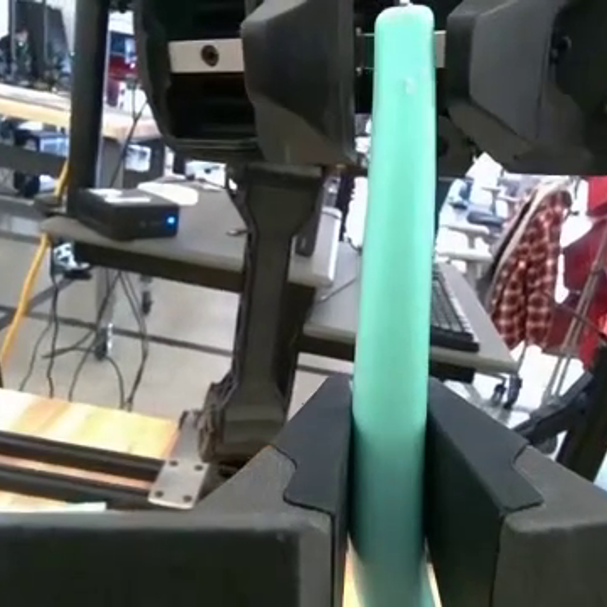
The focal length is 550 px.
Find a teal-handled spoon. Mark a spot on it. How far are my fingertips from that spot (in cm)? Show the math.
Where the fingertips would meet: pixel (385, 404), depth ≈ 11.0 cm
Teal-handled spoon: pixel (393, 289), depth ≈ 8.6 cm
Forward = object depth − fingertip depth = 8.6 − 11.0 = -2.4 cm
Right of the fingertips ≈ -0.1 cm
Down from the fingertips ≈ -2.2 cm
Distance = √(forward² + right² + down²) = √((-2.4)² + (-0.1)² + (-2.2)²) = 3.3 cm
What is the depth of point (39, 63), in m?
3.238
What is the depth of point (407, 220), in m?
0.086
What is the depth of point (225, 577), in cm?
3.5
